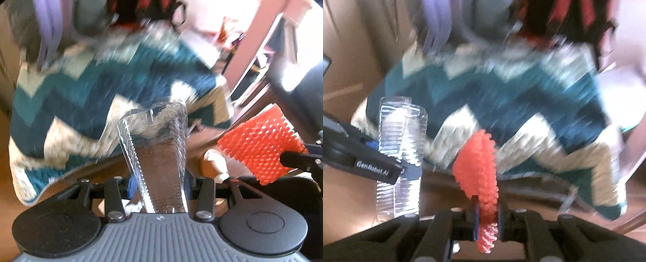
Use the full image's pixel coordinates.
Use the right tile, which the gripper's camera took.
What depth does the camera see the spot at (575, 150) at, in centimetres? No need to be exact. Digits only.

40

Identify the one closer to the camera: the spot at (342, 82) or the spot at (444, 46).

spot at (444, 46)

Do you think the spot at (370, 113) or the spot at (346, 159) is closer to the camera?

spot at (346, 159)

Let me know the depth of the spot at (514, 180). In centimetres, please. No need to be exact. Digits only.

61

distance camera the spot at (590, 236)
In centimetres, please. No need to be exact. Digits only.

7

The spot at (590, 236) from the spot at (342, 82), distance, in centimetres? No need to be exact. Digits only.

116

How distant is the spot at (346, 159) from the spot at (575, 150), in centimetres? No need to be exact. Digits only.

39

